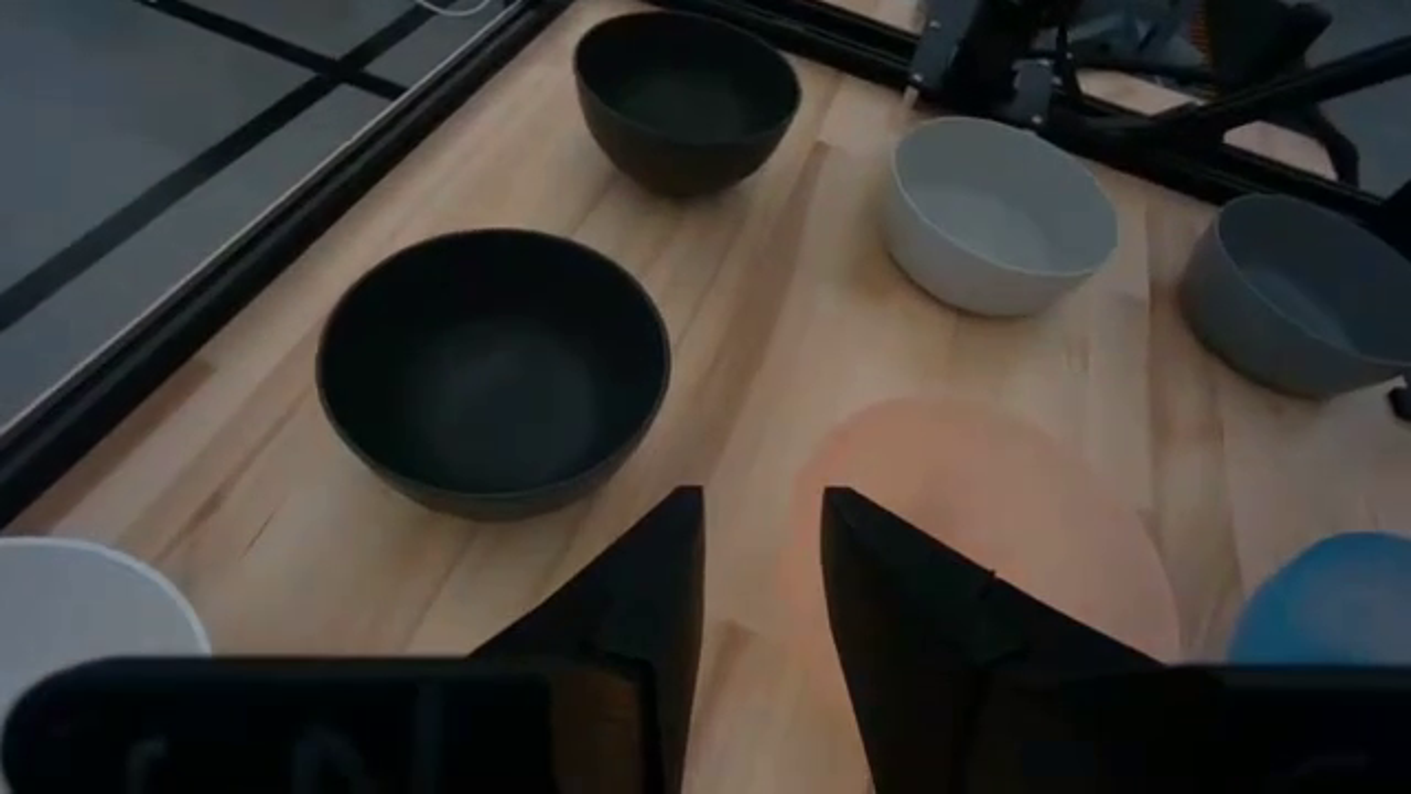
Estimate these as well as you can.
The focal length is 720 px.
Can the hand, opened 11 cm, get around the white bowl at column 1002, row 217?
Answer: no
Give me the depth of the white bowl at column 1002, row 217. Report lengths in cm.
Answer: 56.0
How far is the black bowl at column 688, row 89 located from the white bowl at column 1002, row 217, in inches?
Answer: 10.3
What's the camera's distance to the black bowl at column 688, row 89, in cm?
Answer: 52.8
